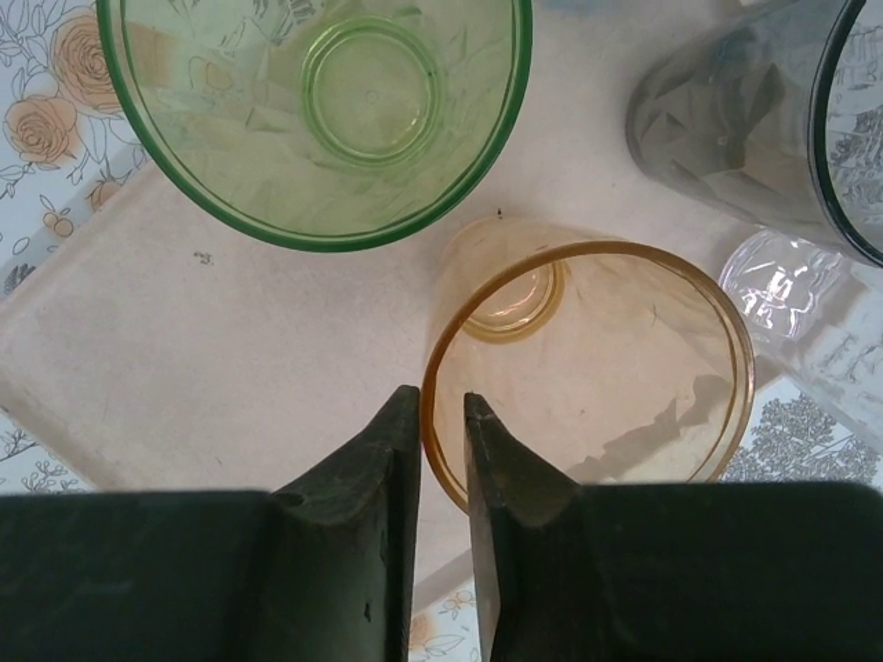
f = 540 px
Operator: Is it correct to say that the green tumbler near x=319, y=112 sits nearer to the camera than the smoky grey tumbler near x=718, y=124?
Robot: no
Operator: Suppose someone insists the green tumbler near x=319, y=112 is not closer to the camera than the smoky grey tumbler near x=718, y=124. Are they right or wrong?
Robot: right
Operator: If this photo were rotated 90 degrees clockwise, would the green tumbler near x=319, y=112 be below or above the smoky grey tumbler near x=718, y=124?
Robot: above
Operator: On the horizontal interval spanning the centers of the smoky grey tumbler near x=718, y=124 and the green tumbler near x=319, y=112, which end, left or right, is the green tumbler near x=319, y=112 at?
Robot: left
